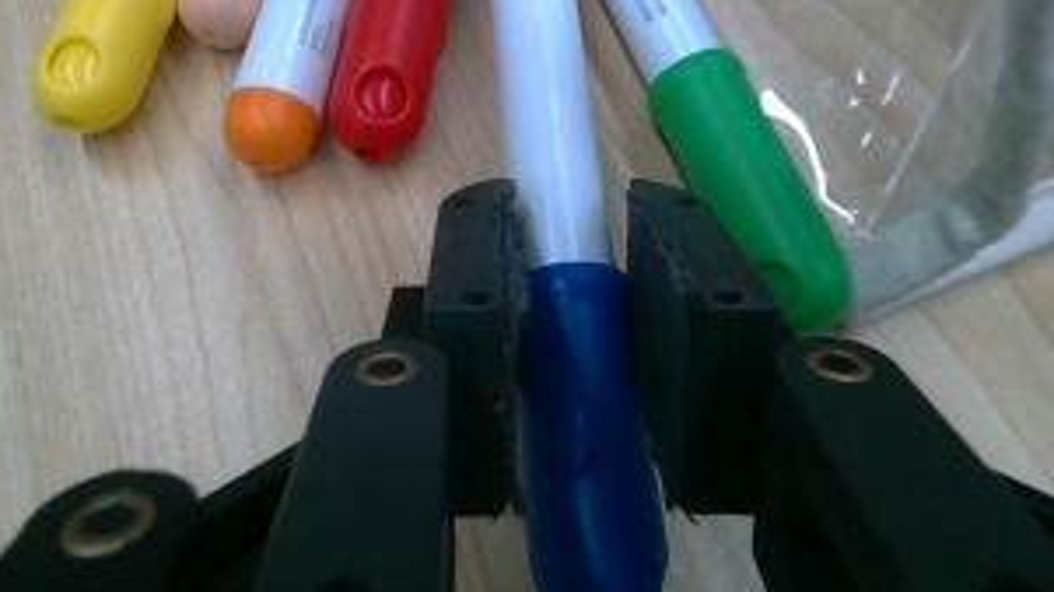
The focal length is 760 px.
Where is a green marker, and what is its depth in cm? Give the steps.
Pixel: (740, 176)
Endpoints: (637, 63), (708, 24)
Apparent size = √((708 - 637)² + (63 - 24)²) = 81 px
True size ≈ 1.4 cm
Distance from the camera = focal length × true size / apparent size = 760 × 1.4 / 81 = 13.1 cm
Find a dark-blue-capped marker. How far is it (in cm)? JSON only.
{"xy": [597, 541], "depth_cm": 7.9}
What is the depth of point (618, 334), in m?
0.09
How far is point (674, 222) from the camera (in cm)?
8.6
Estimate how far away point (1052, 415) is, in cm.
12.1
